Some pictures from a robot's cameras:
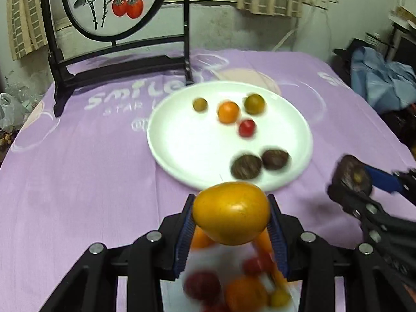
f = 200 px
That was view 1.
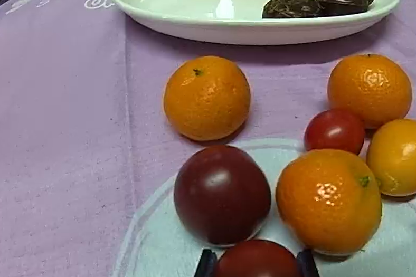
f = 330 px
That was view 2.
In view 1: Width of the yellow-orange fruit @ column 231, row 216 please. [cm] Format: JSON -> {"result_cm": 4.0}
